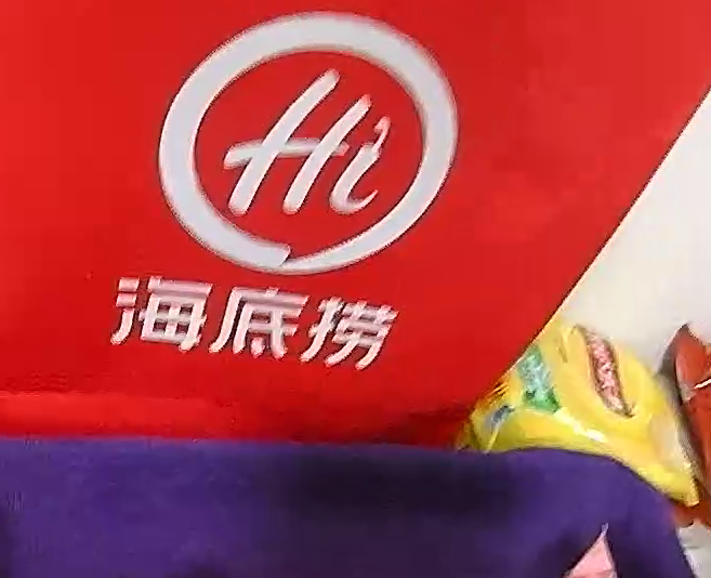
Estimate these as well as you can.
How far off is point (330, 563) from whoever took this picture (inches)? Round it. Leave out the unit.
10
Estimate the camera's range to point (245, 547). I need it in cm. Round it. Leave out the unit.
24
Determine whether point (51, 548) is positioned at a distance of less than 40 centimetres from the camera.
Yes.
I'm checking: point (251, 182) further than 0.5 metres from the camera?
No.
